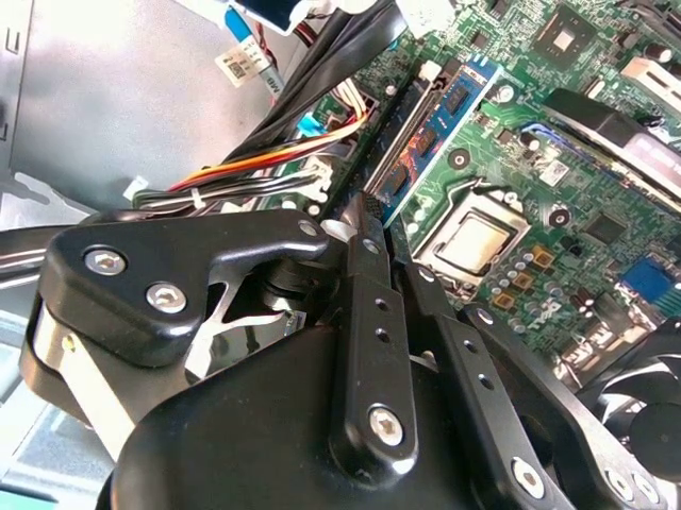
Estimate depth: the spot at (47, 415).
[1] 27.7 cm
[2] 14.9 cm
2
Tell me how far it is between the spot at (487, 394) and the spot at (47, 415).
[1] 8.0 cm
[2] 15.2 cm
2
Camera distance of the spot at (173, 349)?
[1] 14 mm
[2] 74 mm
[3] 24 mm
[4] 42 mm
2
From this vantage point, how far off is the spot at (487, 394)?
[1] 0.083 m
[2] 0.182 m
1
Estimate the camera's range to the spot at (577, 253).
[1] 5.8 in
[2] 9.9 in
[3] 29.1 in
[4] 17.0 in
2
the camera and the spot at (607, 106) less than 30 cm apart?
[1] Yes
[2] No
1
